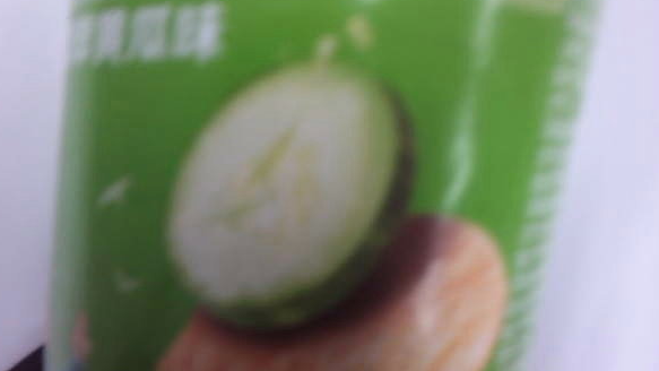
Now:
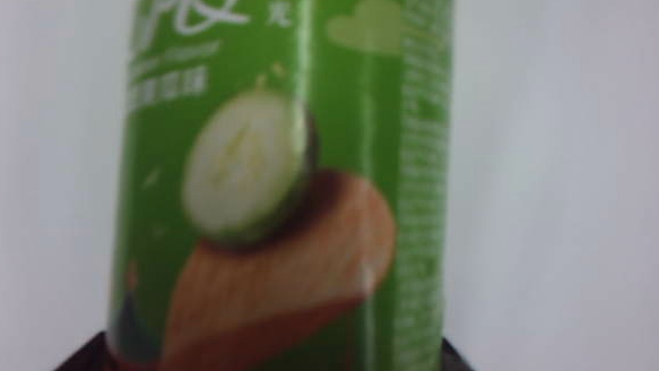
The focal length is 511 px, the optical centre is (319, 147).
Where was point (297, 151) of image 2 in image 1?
moved
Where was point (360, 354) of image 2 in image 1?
moved
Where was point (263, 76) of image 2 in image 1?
moved
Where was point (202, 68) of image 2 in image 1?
moved
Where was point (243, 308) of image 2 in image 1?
moved
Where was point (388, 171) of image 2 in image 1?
moved
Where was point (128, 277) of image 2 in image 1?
on the gripper
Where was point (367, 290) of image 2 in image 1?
moved
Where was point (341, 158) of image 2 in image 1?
moved
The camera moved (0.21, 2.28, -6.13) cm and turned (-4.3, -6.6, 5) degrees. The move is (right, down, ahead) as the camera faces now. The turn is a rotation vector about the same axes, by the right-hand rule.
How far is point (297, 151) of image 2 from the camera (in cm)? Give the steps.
Same point in image 1: it moved, so can't triangulate
Depth ~ 6.5 cm
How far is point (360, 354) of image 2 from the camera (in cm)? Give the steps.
Same point in image 1: it moved, so can't triangulate
Depth ~ 6.5 cm
